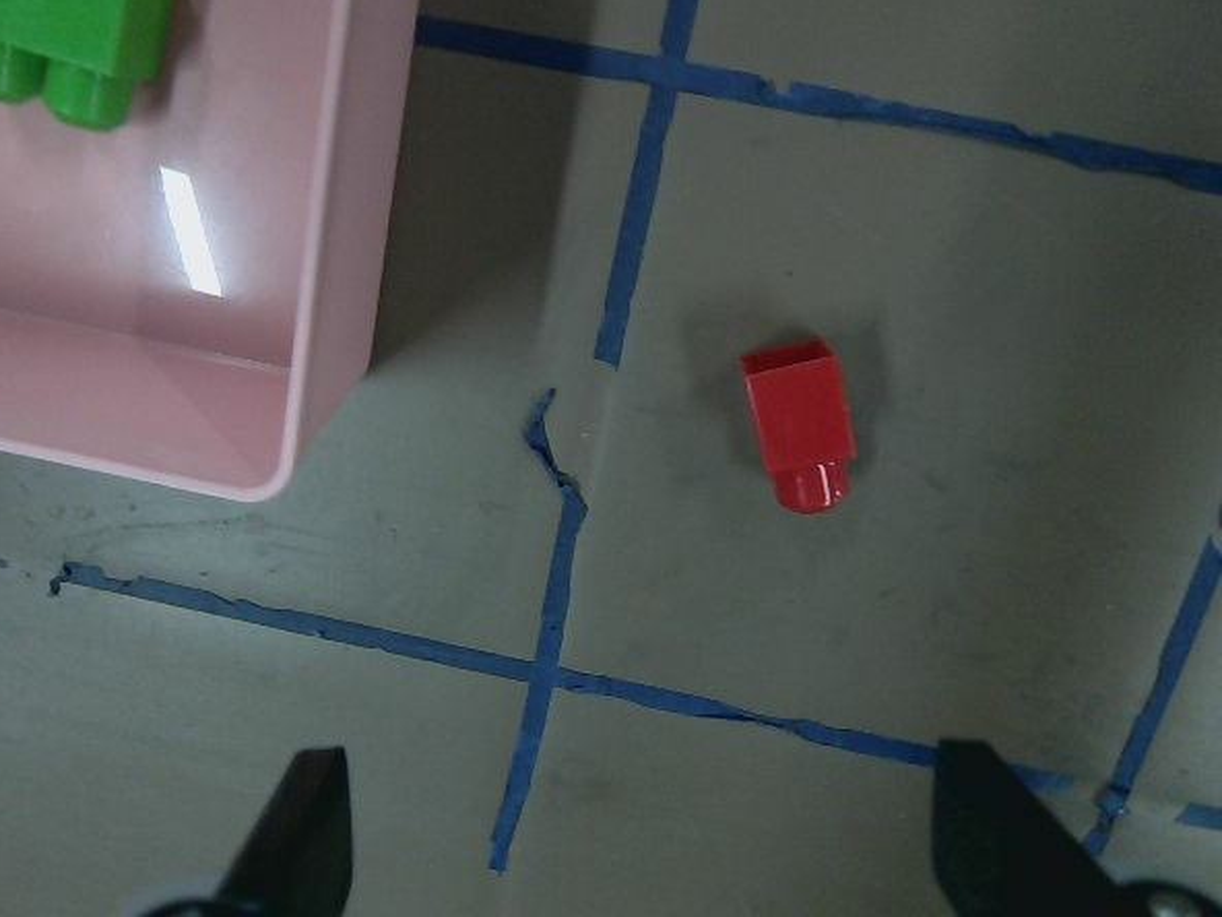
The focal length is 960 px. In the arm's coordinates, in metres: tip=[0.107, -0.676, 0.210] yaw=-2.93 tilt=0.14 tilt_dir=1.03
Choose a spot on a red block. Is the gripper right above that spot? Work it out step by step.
Red block: pixel (797, 389)
Spot straight below the gripper: (648, 455)
Error right in the picture ~ 0.050 m
Error up in the picture ~ 0.032 m
Picture right, in the arm's axes = (cos(yaw), sin(yaw)) = (cos(-2.93), sin(-2.93)) = (-0.978, -0.210)
Picture up, in the arm's axes = (-sin(yaw), cos(yaw)) = (0.210, -0.978)
Move = error right * picture right + error up * picture up = 0.050 * (-0.978, -0.210) + 0.032 * (0.210, -0.978) = (-0.042, -0.042) m
New position = tip + move = (0.107, -0.676) + (-0.042, -0.042) = (0.065, -0.718) m
Length of the move = sqrt((-0.042)**2 + (-0.042)**2) = 0.059 m
Lined up (within 0.02 m)? 0.059 >= 0.02, so no
